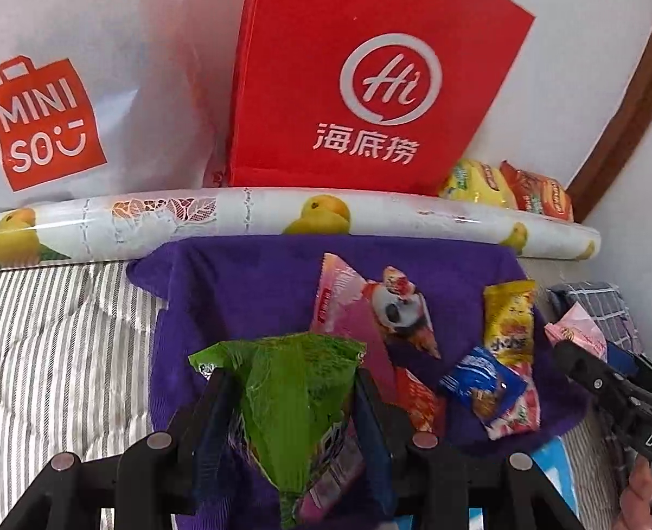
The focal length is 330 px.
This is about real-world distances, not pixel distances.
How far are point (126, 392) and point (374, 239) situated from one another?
0.224m

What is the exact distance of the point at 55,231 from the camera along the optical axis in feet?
0.597

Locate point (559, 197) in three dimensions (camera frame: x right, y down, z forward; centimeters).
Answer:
(42.2, -12.8, 48.4)

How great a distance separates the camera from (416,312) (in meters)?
0.213

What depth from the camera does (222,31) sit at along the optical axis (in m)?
0.249

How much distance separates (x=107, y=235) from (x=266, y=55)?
169 mm

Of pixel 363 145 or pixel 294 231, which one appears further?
pixel 363 145

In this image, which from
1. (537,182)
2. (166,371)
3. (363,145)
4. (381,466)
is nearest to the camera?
(381,466)

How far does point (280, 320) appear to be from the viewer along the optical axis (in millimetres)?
238

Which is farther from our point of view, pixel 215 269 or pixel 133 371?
pixel 215 269

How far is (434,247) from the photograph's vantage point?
0.306 meters

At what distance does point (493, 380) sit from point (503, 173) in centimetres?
39.3

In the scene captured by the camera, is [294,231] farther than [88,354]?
Yes

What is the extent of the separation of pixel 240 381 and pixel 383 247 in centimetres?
20.6

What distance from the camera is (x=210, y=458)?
68mm

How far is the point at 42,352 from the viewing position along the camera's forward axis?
168 mm

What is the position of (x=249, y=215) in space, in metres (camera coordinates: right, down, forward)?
(-0.054, -0.036, 0.235)

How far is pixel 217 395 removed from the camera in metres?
0.086

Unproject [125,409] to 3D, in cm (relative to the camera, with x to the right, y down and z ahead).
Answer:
(-12.7, 9.1, 17.0)

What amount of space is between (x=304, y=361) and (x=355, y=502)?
119 millimetres

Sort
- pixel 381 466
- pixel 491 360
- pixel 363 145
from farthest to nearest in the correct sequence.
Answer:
pixel 363 145, pixel 491 360, pixel 381 466

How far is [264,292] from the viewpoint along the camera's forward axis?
0.245m

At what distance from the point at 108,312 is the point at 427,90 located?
30.4 centimetres
